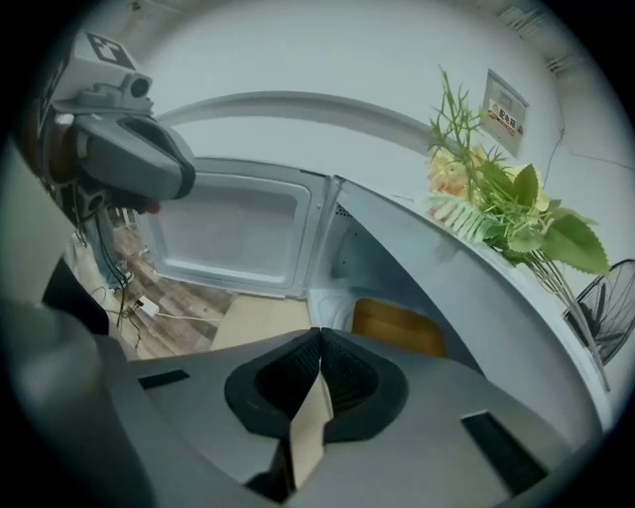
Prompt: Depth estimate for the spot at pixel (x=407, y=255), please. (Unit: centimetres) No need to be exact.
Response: Approximately 9 centimetres

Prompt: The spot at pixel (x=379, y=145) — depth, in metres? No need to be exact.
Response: Approximately 0.84 metres

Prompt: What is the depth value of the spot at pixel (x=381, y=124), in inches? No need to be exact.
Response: Approximately 30 inches

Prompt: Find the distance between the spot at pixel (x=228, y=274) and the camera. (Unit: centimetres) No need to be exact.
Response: Approximately 26 centimetres

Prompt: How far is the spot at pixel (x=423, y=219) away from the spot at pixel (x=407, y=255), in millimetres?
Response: Approximately 24 millimetres

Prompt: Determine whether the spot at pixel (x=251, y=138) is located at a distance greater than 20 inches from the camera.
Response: Yes

